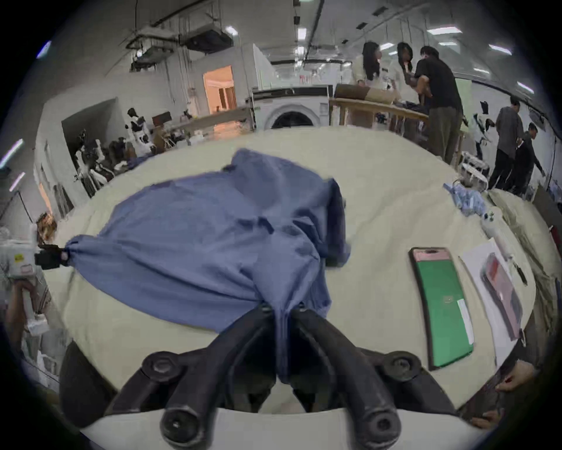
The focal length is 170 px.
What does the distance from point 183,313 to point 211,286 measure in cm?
5.7

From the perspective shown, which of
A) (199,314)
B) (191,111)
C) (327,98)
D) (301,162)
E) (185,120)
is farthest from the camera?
(191,111)

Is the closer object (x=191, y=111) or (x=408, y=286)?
(x=408, y=286)

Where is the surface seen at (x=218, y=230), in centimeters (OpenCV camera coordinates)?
(-10.8, 0.8, 27.5)

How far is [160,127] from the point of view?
138.31 inches

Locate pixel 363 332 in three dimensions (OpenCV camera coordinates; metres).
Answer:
(0.082, 0.106, 0.129)

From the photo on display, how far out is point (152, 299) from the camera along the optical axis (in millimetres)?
179

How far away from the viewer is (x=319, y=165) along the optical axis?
0.399 m

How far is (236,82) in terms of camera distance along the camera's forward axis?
419.8 centimetres

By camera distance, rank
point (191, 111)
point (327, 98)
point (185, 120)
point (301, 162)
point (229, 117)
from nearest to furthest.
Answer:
point (301, 162) → point (327, 98) → point (229, 117) → point (185, 120) → point (191, 111)

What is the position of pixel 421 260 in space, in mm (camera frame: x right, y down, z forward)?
(185, 47, 165)

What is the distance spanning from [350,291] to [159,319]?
0.237m

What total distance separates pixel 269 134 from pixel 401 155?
617 millimetres

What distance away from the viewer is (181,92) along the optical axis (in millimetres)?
3718

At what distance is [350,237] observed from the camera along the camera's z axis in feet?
0.715

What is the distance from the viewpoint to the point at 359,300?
0.505 ft

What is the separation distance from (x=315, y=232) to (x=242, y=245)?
0.367 ft

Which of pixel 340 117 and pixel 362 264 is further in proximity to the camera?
pixel 340 117

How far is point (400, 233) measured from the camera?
21.1 centimetres

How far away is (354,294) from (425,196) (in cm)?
29.6

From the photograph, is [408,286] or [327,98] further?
[327,98]

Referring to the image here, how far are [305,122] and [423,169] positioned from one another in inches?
41.48

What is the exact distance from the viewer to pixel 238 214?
29.7 centimetres
